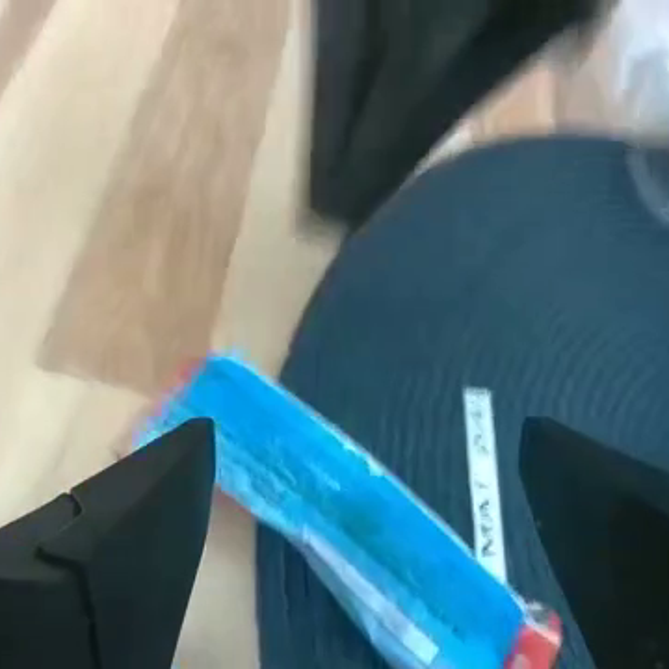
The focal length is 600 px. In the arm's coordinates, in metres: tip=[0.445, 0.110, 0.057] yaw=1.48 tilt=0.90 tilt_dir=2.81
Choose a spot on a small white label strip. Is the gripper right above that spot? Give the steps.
Small white label strip: pixel (478, 396)
Where the gripper would land: (307, 493)
Error right in the image ≈ 0.066 m
Error up in the image ≈ 0.043 m
Image right, in the arm's axes = (cos(yaw), sin(yaw)) = (cos(1.48), sin(1.48)) = (0.091, 0.996)
Image up, in the arm's axes = (-sin(yaw), cos(yaw)) = (-0.996, 0.091)
Move = error right * image right + error up * image up = 0.066 * (0.091, 0.996) + 0.043 * (-0.996, 0.091) = (-0.037, 0.070) m
Goal = tip + move = (0.445, 0.110) + (-0.037, 0.070) = (0.408, 0.180) m
Distance to move = sqrt((-0.037)^2 + 0.070^2) = 0.079 m
Lined up (within 0.02 m)? 0.079 >= 0.02, so no
